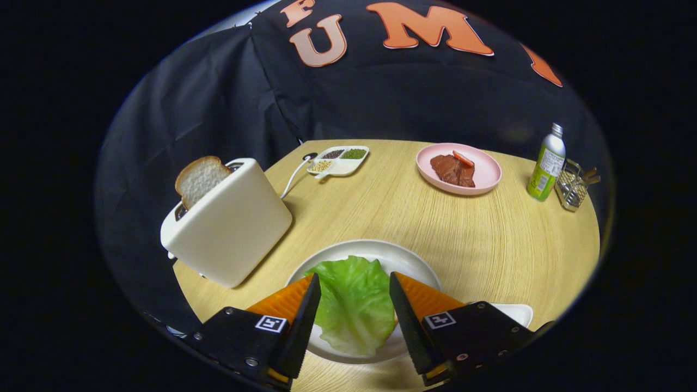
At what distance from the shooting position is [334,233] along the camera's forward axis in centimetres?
30.6

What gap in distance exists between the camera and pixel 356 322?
0.16 metres

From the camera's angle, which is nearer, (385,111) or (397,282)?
(397,282)

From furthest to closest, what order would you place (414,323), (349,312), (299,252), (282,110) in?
(282,110), (299,252), (349,312), (414,323)

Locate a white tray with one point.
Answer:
(518,312)

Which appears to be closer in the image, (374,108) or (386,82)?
(386,82)

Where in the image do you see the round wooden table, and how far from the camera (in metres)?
(490, 245), 0.210 metres

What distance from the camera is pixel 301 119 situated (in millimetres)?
865

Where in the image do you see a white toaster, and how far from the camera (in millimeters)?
[228,228], 210 millimeters

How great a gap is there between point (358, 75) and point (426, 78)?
261 mm

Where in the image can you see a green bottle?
(546,163)

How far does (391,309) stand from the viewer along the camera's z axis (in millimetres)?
163

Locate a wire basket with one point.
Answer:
[573,188]

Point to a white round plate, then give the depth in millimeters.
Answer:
[389,251], 231 millimeters

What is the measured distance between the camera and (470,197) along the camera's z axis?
0.29m

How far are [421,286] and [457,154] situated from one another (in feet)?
1.14

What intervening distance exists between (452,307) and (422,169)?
325mm

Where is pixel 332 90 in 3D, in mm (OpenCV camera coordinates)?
(-92, -565, 629)

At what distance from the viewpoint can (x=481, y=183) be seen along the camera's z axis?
0.30 metres

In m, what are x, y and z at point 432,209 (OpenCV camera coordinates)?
(0.140, 0.013, 0.298)

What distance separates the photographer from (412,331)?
66 mm

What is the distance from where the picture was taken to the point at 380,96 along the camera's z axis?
54.4cm

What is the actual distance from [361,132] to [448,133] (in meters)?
0.38
